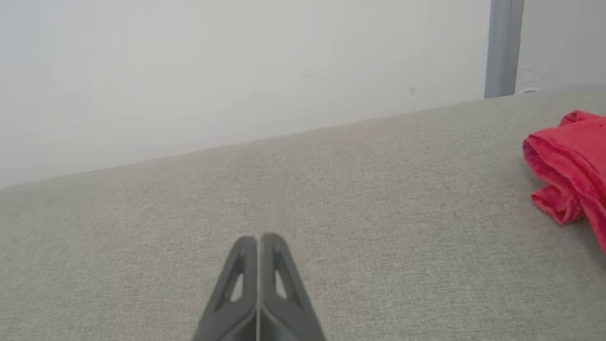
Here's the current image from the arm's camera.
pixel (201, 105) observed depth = 65.9cm
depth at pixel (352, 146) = 42.5cm
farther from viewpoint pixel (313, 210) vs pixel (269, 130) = pixel (269, 130)
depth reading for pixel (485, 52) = 65.0cm
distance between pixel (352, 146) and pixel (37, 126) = 56.2cm
